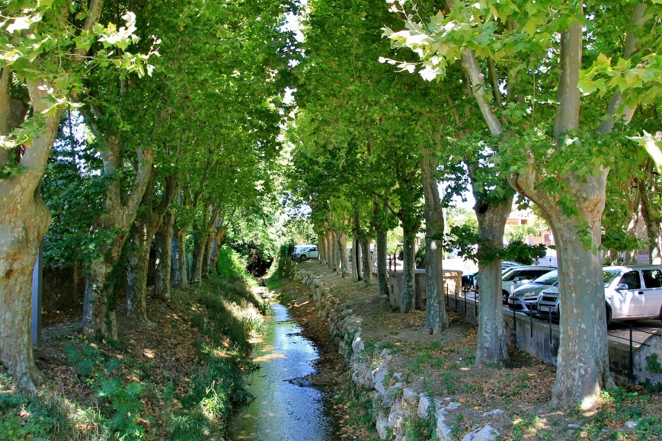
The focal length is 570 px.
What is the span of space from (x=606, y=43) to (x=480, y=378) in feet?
20.6

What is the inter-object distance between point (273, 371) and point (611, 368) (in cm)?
1105

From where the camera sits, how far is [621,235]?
378 inches

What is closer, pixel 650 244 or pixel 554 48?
pixel 554 48

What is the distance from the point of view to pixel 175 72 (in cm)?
1126

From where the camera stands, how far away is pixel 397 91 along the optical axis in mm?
11636

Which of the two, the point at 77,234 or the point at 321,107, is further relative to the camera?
the point at 321,107

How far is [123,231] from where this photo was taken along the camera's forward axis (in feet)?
38.9

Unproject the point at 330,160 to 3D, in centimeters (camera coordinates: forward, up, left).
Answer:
(1822, 194, 3)

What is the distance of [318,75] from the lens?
12.4 meters

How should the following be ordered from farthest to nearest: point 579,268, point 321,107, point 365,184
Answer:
point 365,184, point 321,107, point 579,268

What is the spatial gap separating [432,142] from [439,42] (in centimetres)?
606

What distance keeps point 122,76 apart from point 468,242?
682 cm

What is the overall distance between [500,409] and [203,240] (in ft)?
66.6

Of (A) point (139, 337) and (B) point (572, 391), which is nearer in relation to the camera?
(B) point (572, 391)

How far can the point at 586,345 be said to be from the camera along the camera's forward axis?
781cm

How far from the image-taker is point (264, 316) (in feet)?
96.5

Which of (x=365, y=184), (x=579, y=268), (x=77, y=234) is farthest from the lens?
(x=365, y=184)

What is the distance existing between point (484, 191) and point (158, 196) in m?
12.0

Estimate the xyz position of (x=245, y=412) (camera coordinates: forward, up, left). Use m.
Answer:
(13.98, -4.71, 2.10)

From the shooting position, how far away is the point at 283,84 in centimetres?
1308

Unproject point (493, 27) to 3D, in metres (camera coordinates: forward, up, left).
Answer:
(5.98, 2.05, -1.72)

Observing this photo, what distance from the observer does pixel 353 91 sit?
11.9m
